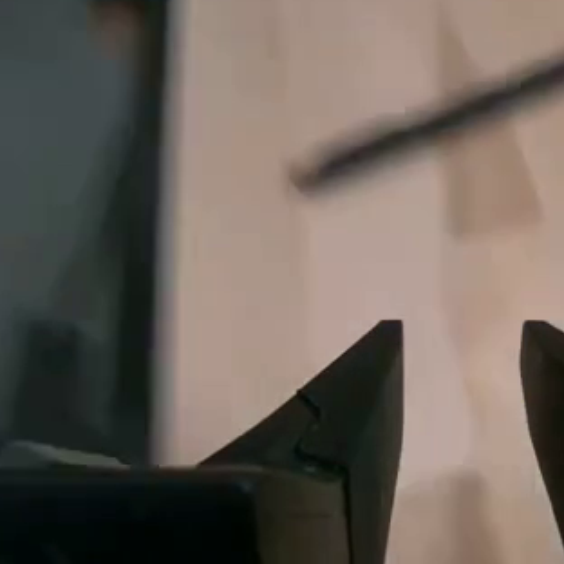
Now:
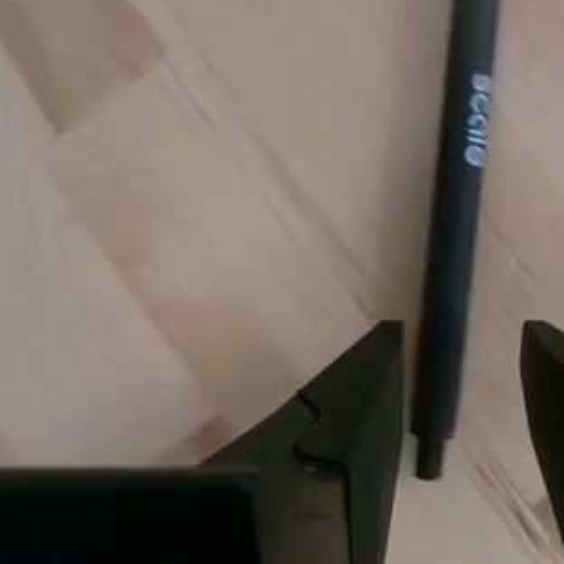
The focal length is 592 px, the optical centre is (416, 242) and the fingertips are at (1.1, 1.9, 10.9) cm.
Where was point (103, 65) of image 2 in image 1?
[499, 217]
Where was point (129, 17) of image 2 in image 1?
[528, 191]
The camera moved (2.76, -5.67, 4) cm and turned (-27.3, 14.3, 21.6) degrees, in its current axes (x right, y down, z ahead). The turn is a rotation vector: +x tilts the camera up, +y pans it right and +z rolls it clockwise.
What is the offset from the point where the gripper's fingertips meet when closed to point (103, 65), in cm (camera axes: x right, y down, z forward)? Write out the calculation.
Same point in image 1: (499, 217)
Lens distortion: small
With the camera's turn undone = (499, 217) rotated by (27.3, -14.3, -21.6) degrees = (275, -95)
Disparity in x = 275 - 103 = 172 px
Pixels from centre = 275 - 416 = -141 px
Depth = (focal length × move right - pixels from centre × move ahead) / disparity = (592 × 2.76 - (-141) × 4) / 172 = (1633.92 - (-564)) / 172 = 2197.92 / 172 = 12.8 cm
Right of the camera = (x - centre x) × depth / focal length = (103 - 416) × 12.8 / 592 = -6.8 cm
Down from the camera = (y - centre y) × depth / focal length = (65 - 242) × 12.8 / 592 = -3.8 cm
From the fingertips = (right, down, depth) - fingertips = (-6.8, -3.8, 12.8) - (1.1, 1.9, 10.9) = (-7.9, -5.7, 1.9) cm
Between the fingers? no
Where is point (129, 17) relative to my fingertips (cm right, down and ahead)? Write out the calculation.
Same point in image 1: (528, 191)
Lens distortion: small
With the camera's turn undone = (528, 191) rotated by (27.3, -14.3, -21.6) degrees = (295, -140)
Disparity in x = 295 - 129 = 166 px
Pixels from centre = 295 - 416 = -121 px
Depth = (focal length × move right - pixels from centre × move ahead) / disparity = (592 × 2.76 - (-121) × 4) / 166 = (1633.92 - (-484)) / 166 = 2117.92 / 166 = 12.8 cm
Right of the camera = (x - centre x) × depth / focal length = (129 - 416) × 12.8 / 592 = -6.2 cm
Down from the camera = (y - centre y) × depth / focal length = (17 - 242) × 12.8 / 592 = -4.9 cm
From the fingertips = (right, down, depth) - fingertips = (-6.2, -4.9, 12.8) - (1.1, 1.9, 10.9) = (-7.3, -6.8, 1.9) cm
Between the fingers? no
